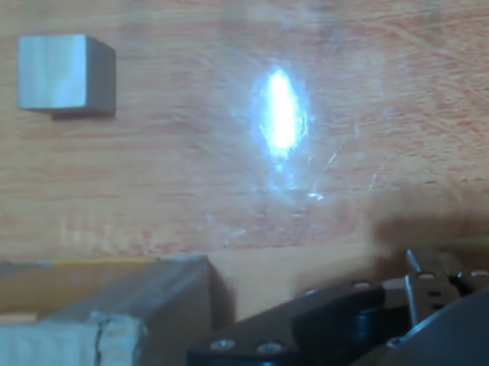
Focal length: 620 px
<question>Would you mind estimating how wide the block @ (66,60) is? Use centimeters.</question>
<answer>approximately 3.9 centimeters</answer>
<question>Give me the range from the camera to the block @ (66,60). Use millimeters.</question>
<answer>approximately 252 millimeters</answer>
